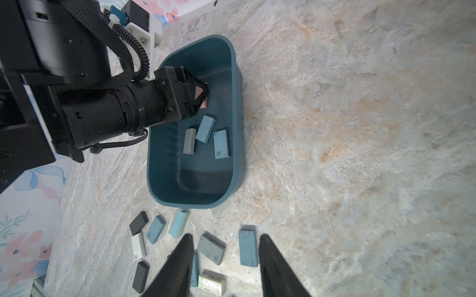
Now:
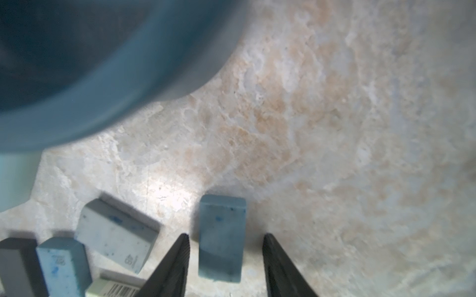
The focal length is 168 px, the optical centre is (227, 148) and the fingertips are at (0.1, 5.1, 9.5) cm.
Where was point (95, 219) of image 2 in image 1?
[204, 240]
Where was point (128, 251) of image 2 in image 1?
[215, 253]
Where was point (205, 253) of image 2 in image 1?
[242, 253]
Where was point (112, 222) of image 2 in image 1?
[210, 241]
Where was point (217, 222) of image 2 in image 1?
[244, 238]
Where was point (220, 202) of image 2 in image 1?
[245, 230]
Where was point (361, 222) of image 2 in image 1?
[300, 237]
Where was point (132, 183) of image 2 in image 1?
[216, 226]
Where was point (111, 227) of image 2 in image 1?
[209, 243]
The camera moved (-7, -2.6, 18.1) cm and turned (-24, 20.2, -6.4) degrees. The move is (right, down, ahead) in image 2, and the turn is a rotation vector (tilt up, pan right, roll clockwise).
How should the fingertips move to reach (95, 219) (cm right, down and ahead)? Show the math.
In image 1: (204, 240)
Lens distortion: small, but non-square pixels can throw off triangulation
Depth ≈ 9.6 cm
Right of the camera ≈ -7.6 cm
Down from the camera ≈ 3.9 cm
Offset = (right, down, depth) − fingertips = (-7.6, 3.9, 9.6) − (0.1, 5.1, 9.5) = (-7.7, -1.2, 0.1) cm
Between the fingers? no
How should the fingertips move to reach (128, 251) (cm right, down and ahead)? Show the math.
In image 1: (215, 253)
Lens distortion: small, but non-square pixels can throw off triangulation
Depth ≈ 9.8 cm
Right of the camera ≈ -5.8 cm
Down from the camera ≈ 5.7 cm
Offset = (right, down, depth) − fingertips = (-5.8, 5.7, 9.8) − (0.1, 5.1, 9.5) = (-5.9, 0.6, 0.3) cm
Between the fingers? no
